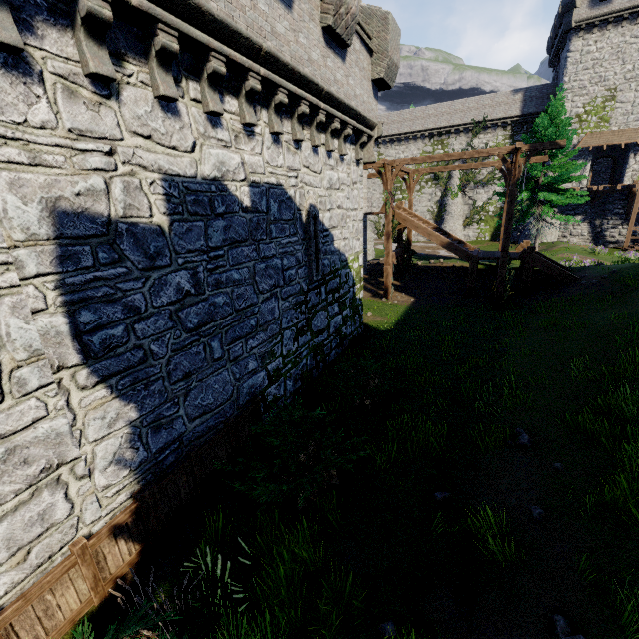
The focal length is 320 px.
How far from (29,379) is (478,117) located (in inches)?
1837

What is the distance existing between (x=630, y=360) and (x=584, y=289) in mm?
8801

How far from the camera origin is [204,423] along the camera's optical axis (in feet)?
21.6

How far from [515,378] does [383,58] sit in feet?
37.7

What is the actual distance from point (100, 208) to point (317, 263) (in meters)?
6.34

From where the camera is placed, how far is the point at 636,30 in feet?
92.5

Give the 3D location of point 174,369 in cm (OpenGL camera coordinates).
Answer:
(-264, -91, -580)

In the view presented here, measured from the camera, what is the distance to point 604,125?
101 ft

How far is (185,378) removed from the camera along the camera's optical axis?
604 centimetres

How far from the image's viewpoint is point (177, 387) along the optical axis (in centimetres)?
590

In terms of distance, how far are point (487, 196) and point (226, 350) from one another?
141ft

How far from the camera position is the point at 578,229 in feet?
112

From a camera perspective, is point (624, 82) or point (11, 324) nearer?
point (11, 324)

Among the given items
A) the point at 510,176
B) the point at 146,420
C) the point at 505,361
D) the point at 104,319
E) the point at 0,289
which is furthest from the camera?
the point at 510,176

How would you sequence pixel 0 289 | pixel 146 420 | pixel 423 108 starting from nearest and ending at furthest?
pixel 0 289 < pixel 146 420 < pixel 423 108

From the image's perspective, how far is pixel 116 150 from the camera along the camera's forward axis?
453 cm

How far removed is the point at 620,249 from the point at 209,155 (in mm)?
41087

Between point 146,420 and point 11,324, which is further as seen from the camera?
point 146,420

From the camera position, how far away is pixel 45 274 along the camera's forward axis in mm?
3953

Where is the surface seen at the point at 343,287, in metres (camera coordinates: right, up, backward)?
(0.95, 1.26, -12.36)

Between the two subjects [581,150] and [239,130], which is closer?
[239,130]

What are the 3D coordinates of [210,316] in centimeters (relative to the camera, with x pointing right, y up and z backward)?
(-220, 7, -643)

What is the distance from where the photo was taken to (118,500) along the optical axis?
5.12 m
